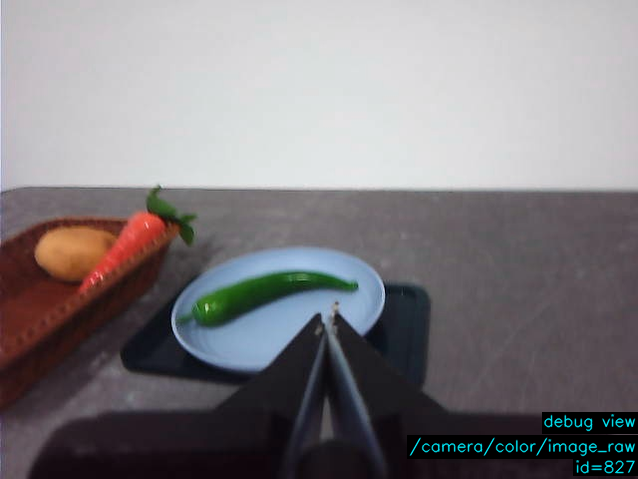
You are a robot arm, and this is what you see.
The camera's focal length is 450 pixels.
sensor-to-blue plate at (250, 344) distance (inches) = 16.0
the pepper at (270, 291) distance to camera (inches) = 18.0
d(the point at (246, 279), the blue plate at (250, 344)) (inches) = 2.9
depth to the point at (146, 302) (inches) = 19.3
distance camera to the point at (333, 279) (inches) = 18.3
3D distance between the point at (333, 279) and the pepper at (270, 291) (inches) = 2.6
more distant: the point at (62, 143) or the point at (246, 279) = point at (62, 143)
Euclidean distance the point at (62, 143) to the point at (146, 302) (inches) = 20.4
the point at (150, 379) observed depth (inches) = 15.0
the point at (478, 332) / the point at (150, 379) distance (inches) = 11.3
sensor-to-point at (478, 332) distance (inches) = 15.8
